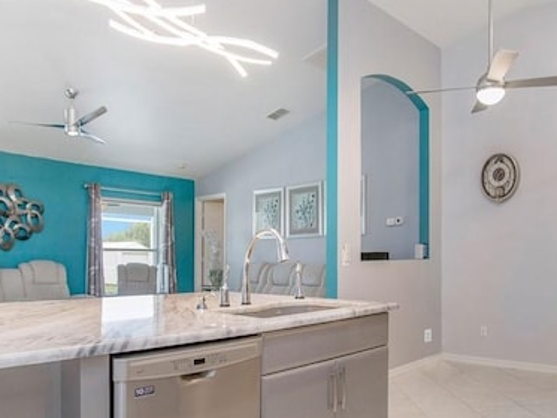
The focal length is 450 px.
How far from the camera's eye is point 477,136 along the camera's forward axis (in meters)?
4.86

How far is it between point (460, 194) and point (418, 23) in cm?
182

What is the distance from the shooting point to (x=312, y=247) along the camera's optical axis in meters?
6.37

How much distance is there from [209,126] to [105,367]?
206 inches

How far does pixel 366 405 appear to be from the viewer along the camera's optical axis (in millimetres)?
2129

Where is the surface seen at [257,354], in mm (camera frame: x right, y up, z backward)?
(-81, -557, -1697)

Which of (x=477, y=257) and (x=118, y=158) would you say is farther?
(x=118, y=158)

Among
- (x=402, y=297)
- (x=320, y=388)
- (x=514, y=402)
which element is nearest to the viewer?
(x=320, y=388)

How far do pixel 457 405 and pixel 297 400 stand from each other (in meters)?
2.12

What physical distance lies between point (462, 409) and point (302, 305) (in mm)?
1763

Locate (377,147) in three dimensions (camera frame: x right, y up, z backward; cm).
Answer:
(120, 75, -558)

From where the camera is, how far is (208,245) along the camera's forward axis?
8.19 metres

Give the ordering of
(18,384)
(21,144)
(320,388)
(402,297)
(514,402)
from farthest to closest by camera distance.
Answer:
(21,144)
(402,297)
(514,402)
(320,388)
(18,384)

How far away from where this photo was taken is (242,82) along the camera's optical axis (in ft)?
17.2

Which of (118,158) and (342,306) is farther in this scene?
(118,158)

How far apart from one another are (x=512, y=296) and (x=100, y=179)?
594 centimetres

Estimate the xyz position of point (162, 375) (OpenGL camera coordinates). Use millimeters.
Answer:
(-375, -536, -1417)

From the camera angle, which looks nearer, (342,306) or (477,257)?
(342,306)

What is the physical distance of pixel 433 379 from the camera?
13.4ft

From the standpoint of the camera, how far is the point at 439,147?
5038 millimetres

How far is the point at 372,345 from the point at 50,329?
1.46m

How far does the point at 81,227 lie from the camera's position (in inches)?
270

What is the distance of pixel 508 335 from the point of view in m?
4.55
